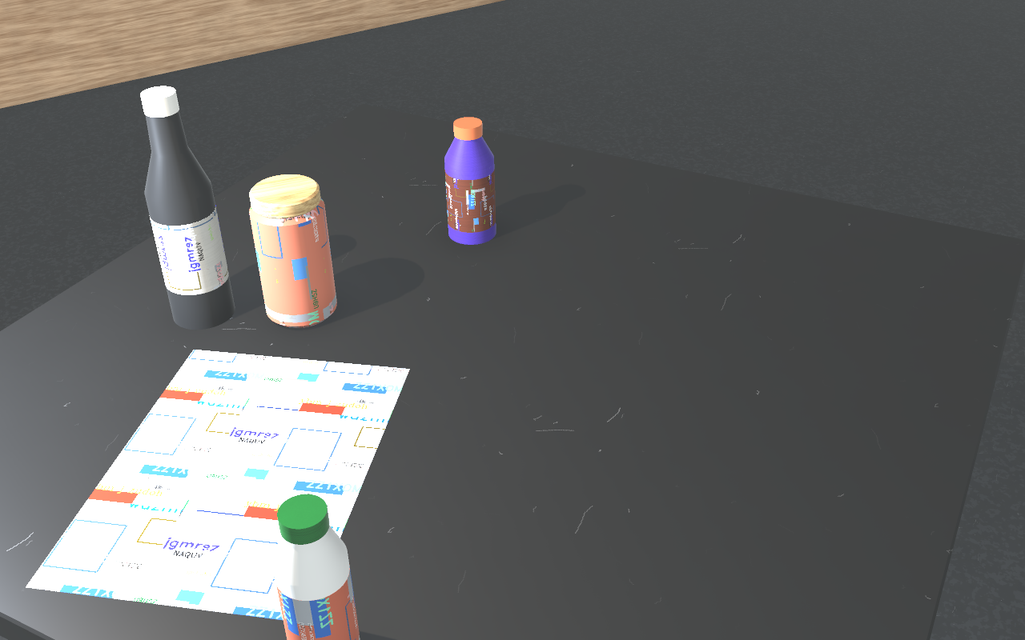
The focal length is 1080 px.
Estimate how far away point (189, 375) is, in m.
0.985
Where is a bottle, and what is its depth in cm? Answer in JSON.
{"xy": [470, 185], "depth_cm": 113.4}
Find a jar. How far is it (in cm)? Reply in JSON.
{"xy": [292, 250], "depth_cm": 99.2}
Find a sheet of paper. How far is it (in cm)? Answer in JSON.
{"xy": [223, 481], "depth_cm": 86.6}
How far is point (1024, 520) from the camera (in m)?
1.870
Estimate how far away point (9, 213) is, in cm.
286.3
